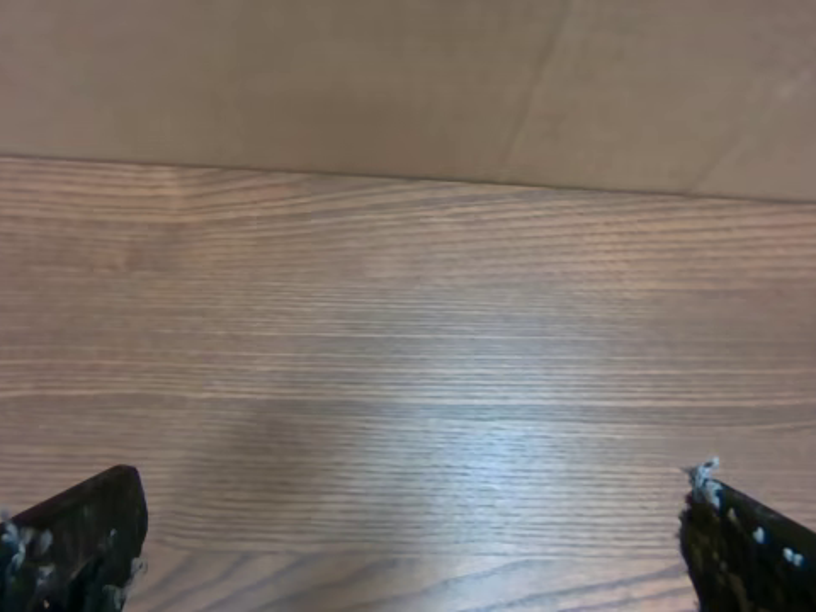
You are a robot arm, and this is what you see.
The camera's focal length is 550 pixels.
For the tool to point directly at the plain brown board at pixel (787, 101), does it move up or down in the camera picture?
up
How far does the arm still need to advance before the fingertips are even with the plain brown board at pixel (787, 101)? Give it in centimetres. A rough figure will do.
27
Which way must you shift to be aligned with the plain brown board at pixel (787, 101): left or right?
right
